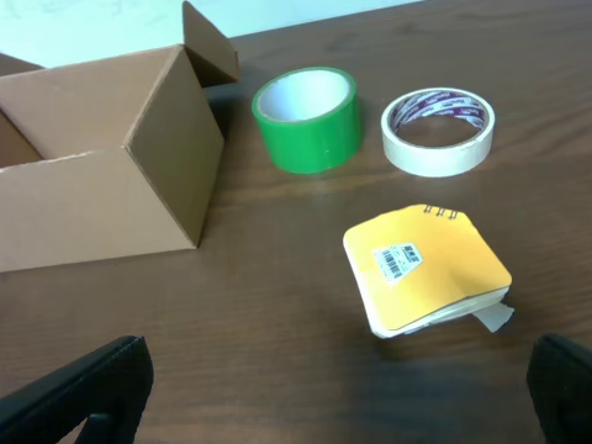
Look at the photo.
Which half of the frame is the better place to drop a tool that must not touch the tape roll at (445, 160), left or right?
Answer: Left
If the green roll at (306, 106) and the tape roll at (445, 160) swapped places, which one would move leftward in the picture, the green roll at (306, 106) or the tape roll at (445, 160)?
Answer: The tape roll
